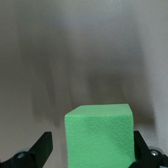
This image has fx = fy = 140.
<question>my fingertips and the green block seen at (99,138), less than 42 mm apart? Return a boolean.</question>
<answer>false</answer>
